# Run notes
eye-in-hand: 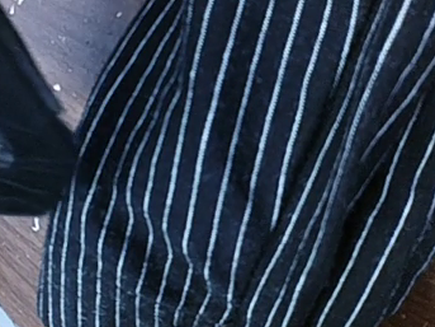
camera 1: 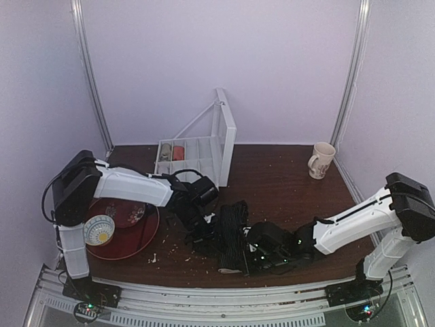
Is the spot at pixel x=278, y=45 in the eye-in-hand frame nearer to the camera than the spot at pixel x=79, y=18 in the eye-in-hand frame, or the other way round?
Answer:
spot at pixel x=278, y=45 in the eye-in-hand frame
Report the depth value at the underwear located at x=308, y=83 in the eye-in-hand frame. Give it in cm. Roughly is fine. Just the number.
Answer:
9
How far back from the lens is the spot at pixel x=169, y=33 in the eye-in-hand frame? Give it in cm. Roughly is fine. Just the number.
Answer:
10
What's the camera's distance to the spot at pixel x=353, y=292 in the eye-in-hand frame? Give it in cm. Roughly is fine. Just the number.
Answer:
9
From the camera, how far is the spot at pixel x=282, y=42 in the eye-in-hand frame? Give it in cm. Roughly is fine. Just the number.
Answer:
9
